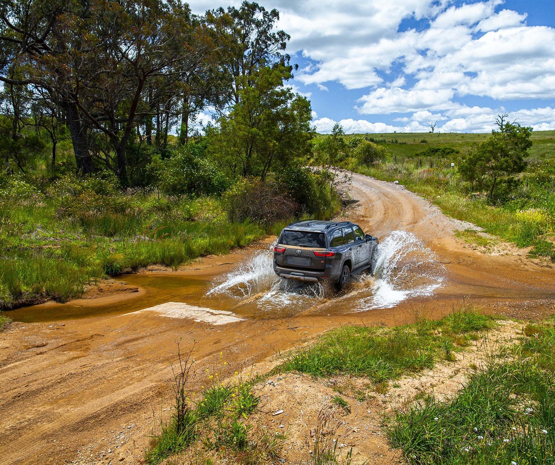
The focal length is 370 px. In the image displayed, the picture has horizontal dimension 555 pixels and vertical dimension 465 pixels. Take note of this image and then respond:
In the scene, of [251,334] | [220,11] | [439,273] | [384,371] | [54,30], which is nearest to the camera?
[384,371]

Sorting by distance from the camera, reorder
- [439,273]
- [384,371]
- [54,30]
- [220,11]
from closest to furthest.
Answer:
[384,371] → [439,273] → [54,30] → [220,11]

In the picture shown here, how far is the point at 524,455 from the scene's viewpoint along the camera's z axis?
10.2ft

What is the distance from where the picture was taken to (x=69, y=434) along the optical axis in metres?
3.95

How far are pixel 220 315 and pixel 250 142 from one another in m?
13.5

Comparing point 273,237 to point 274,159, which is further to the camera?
point 274,159

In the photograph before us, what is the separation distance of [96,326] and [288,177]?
14544 mm

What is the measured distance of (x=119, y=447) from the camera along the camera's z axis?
375 centimetres

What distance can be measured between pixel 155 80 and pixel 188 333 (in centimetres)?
2070

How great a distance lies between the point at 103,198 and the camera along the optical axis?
14.4 meters

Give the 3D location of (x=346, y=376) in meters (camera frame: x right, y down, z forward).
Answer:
(0.88, 1.83, 4.74)

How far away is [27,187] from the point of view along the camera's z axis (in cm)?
1488

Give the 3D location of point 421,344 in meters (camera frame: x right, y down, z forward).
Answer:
(2.22, 1.73, 5.75)

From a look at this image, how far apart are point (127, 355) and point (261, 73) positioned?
54.2 ft

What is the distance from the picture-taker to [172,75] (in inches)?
908

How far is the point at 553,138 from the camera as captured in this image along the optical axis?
71.9 m

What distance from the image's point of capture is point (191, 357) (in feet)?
18.8

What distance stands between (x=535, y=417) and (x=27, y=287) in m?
9.70

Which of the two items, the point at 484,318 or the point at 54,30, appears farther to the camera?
the point at 54,30

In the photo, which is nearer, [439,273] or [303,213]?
[439,273]

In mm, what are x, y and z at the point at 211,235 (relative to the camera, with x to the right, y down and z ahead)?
(-2650, 103, 15055)

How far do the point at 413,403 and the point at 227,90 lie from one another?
36034 mm

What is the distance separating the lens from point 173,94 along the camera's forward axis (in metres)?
26.0
